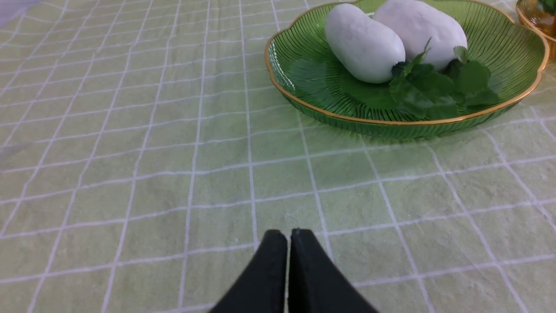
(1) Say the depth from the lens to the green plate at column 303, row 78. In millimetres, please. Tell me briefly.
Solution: Approximately 397 mm.
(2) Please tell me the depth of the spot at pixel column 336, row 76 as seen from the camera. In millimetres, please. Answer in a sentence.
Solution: It's roughly 404 mm from the lens.
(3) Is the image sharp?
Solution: It is fairly soft and slightly grainy, but the main things are still clear.
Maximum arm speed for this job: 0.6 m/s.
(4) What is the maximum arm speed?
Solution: 0.6 m/s
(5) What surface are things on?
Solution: They are on a pale green surface with a light grid pattern.
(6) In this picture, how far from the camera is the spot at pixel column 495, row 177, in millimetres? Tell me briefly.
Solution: Looks like 284 mm.
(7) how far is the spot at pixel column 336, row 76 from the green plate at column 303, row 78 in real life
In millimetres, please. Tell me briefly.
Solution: 35 mm
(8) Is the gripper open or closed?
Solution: The gripper looks closed or nearly closed, with its dark fingers close together.
